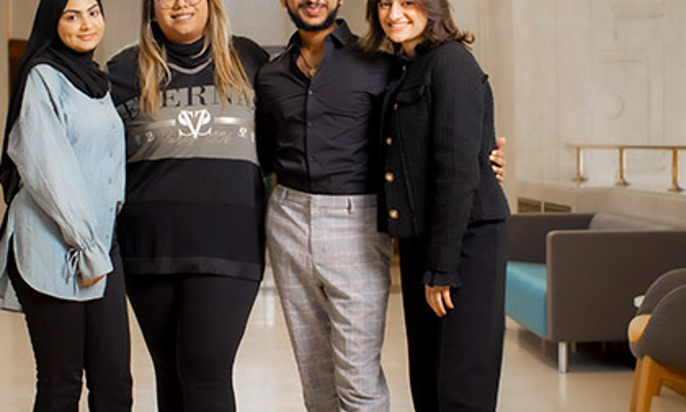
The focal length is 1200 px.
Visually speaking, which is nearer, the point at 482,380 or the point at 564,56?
the point at 482,380

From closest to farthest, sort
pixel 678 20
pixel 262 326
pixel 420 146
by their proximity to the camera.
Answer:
pixel 420 146
pixel 262 326
pixel 678 20

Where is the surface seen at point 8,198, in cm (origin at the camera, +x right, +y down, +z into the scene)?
(-87, -2, 308)

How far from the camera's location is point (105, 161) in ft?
9.74

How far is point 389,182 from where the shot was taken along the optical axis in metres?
2.92

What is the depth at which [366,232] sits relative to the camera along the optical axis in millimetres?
3009

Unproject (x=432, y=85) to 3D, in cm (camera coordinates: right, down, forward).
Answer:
(21, -29, 289)

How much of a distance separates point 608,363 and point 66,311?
364cm

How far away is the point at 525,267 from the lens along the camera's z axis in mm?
6709

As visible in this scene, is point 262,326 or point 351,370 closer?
point 351,370

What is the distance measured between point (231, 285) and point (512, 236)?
4.20 meters

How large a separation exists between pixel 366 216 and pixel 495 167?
35 centimetres

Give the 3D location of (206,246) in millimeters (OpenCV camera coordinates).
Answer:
(-345, 101, 3027)

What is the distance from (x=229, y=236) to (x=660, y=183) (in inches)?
257

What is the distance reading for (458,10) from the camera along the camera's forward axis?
10680 millimetres

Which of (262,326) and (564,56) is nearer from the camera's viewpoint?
(262,326)

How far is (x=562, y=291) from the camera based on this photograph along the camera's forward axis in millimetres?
5713

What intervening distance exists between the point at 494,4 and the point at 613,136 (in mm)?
1536

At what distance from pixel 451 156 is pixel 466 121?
0.29 feet

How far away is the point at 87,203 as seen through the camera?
2.92 metres

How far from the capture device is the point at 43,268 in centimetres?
295

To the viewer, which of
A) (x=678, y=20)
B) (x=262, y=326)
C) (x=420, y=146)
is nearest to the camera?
(x=420, y=146)

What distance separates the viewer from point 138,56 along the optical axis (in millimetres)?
3129
